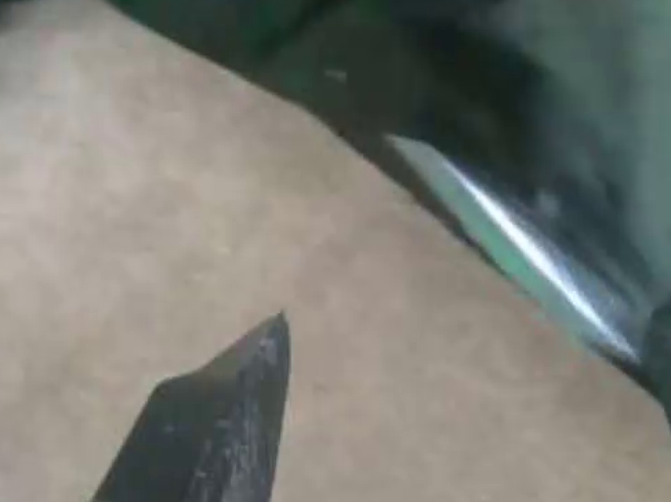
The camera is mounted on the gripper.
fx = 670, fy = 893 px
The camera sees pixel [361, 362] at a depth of 24.5 in.
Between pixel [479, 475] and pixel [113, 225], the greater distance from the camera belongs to pixel [113, 225].
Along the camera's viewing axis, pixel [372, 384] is 24.0 in out.
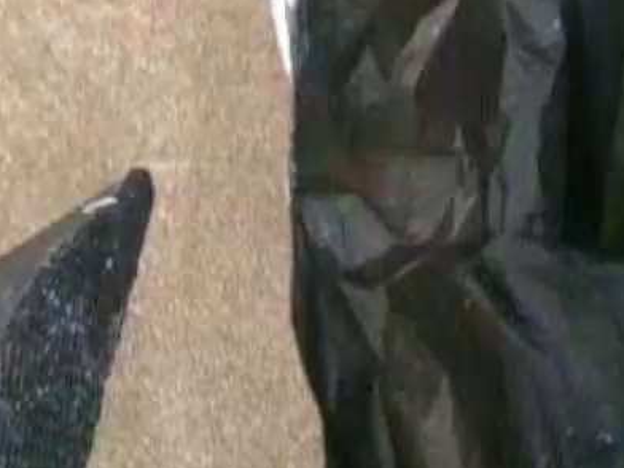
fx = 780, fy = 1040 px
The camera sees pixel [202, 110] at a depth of 17.6 in.
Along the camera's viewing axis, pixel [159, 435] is 15.7 in out.
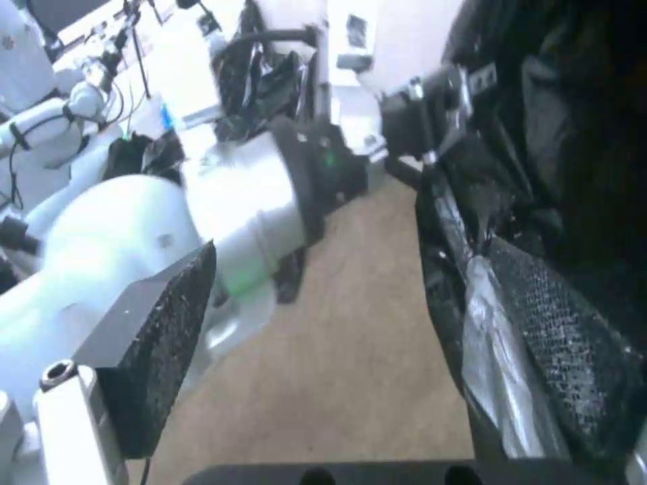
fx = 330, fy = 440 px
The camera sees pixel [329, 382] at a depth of 26.4 in.
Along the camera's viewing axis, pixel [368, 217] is 34.9 in out.
